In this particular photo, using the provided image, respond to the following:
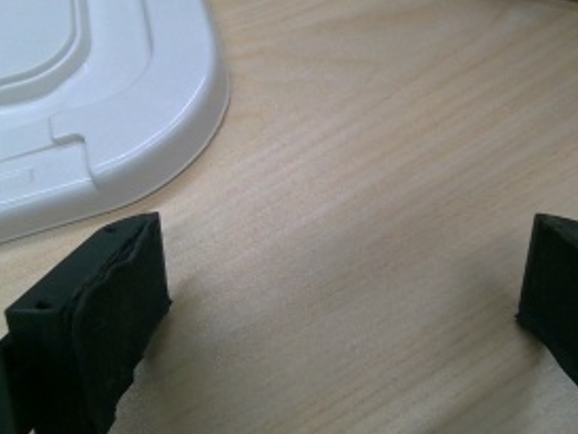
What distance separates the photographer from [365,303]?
10.4 cm

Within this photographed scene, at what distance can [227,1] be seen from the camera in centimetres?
15.3

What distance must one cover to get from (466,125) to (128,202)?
0.093 m

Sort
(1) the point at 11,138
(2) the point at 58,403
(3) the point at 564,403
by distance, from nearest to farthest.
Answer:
(2) the point at 58,403
(3) the point at 564,403
(1) the point at 11,138

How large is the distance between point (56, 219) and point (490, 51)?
13.2 cm

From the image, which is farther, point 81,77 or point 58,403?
point 81,77

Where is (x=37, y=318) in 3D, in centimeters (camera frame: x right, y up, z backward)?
(-3.2, -1.3, -6.0)

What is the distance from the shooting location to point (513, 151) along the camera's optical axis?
12.2cm

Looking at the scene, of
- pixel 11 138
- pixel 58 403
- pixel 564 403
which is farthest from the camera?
pixel 11 138

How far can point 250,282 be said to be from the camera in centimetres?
10.7

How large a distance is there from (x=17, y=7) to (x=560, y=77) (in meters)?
0.162

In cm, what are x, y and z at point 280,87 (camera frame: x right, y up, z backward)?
(-0.2, 3.8, -13.5)

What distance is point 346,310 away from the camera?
0.103 m

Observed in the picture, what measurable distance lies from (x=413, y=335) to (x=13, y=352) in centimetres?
7.5

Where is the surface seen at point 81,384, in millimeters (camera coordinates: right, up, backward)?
(-28, -23, -63)

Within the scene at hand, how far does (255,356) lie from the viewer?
0.099 m

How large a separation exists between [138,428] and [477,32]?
0.145 metres

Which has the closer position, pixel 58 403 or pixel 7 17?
pixel 58 403

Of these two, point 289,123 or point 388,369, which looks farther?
point 289,123

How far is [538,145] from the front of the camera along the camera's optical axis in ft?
0.403

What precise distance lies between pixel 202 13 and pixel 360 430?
11.6cm

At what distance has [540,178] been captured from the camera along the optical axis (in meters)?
0.118

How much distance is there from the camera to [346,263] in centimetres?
10.9
